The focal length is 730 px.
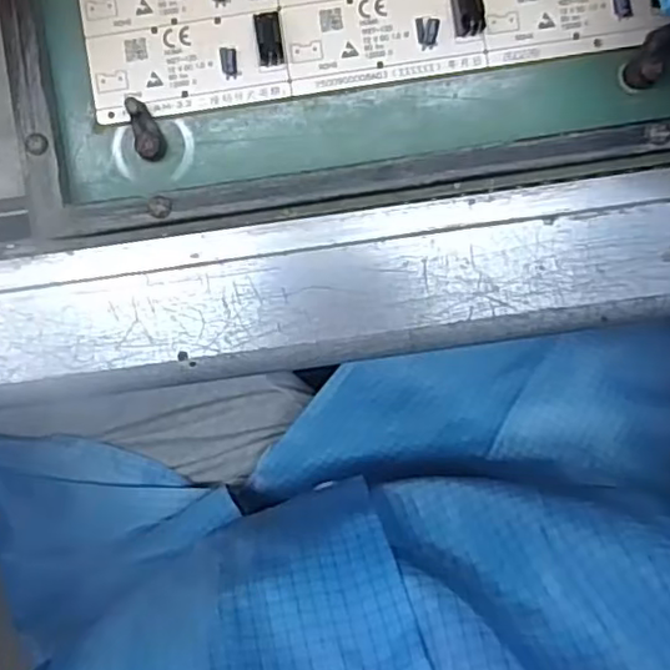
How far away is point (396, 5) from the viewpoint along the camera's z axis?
8.98 inches

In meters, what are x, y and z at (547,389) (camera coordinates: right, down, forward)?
(0.121, 0.028, 0.449)

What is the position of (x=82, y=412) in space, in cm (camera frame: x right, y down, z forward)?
(-15.6, 4.6, 44.6)

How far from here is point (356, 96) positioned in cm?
23.3

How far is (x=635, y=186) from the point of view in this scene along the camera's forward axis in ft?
0.78

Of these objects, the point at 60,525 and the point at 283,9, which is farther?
the point at 60,525

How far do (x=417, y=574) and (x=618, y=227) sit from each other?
13.6cm

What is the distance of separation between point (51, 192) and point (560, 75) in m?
0.17

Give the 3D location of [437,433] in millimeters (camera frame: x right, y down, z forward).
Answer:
(58, 54, 448)

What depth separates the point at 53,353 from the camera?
229 mm

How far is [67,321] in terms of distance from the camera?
22.8cm

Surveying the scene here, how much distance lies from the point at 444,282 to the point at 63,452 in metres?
0.30

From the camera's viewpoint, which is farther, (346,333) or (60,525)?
(60,525)

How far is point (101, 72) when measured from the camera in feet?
0.73

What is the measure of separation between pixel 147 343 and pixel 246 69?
0.312 feet

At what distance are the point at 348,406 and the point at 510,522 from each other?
0.18 m

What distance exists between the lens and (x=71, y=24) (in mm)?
221

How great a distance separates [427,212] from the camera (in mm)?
236

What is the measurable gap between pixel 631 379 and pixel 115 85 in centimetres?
34.4

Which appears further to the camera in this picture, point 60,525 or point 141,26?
point 60,525

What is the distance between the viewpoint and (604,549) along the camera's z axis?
0.858 ft
